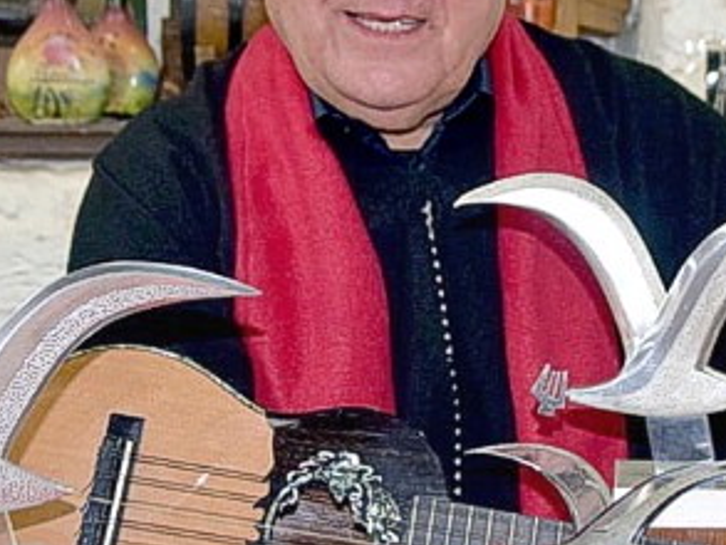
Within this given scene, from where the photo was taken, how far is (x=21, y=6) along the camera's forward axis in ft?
7.00

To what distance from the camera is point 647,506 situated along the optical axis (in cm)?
84

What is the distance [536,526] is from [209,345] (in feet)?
1.31

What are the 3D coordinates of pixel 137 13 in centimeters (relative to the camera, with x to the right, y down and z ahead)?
(-38, -44, 223)

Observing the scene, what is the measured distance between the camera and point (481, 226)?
1.25m

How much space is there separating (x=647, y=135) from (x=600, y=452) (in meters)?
0.34

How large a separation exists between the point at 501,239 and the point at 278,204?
0.69 ft

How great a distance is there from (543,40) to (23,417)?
2.52 ft

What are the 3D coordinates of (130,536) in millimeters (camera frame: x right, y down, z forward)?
(-159, 181, 920)

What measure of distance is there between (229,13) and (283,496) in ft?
3.85

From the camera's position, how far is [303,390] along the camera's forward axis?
1172 mm

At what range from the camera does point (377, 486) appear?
914mm

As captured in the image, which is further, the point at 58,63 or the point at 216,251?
the point at 58,63

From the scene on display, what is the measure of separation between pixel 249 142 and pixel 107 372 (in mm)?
398

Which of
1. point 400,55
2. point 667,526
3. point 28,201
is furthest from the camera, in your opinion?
point 28,201

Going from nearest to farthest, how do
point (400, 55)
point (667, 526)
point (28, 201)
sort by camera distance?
point (667, 526), point (400, 55), point (28, 201)

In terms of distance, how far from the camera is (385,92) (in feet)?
3.99

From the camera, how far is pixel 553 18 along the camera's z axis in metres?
1.92

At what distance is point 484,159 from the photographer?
1289 mm

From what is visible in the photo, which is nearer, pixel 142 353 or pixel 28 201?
pixel 142 353

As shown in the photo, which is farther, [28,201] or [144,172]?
[28,201]

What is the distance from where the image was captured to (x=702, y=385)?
0.87 meters

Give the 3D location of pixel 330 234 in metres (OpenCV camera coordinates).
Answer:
(-0.03, -0.04, 1.21)
